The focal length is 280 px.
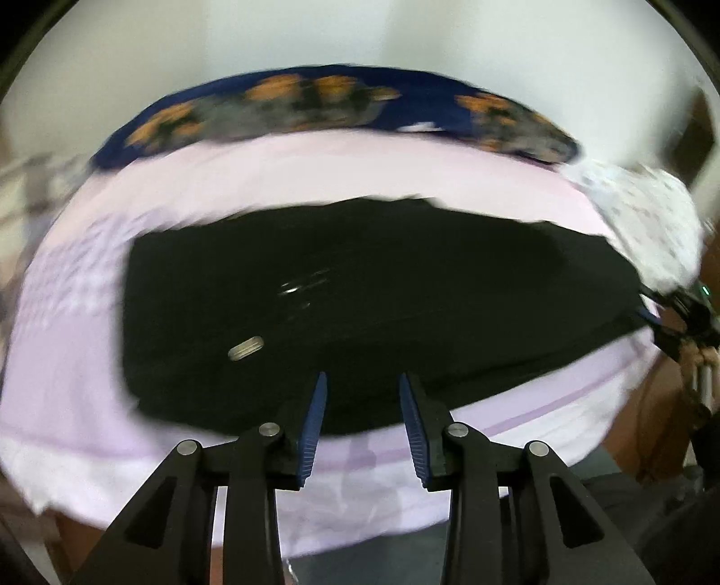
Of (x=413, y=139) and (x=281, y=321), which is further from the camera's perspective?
(x=413, y=139)

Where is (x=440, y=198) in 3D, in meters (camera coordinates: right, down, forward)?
(0.112, -0.146, 0.353)

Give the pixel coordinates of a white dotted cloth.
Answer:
[639,212]

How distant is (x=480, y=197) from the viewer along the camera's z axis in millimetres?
377

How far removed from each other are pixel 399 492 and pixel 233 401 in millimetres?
139

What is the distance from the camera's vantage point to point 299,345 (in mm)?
208

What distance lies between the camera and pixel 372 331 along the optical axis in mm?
227

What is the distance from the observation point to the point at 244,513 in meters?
0.04

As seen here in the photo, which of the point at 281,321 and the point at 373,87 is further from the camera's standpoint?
the point at 373,87

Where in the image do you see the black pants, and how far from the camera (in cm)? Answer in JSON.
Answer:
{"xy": [360, 306], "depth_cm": 23.6}

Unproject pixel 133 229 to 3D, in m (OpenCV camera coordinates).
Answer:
(-0.270, -0.089, 0.237)

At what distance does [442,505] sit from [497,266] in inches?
10.15

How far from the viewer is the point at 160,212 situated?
0.26 m

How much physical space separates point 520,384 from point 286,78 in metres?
0.53

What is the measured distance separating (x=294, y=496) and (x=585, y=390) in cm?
33.1

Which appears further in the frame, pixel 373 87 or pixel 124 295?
pixel 373 87

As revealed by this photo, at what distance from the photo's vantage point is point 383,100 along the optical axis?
373 millimetres

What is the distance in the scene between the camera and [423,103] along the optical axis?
0.39 metres

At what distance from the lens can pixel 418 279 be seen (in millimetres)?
261

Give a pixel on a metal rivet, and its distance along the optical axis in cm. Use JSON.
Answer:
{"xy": [245, 349], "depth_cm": 19.6}
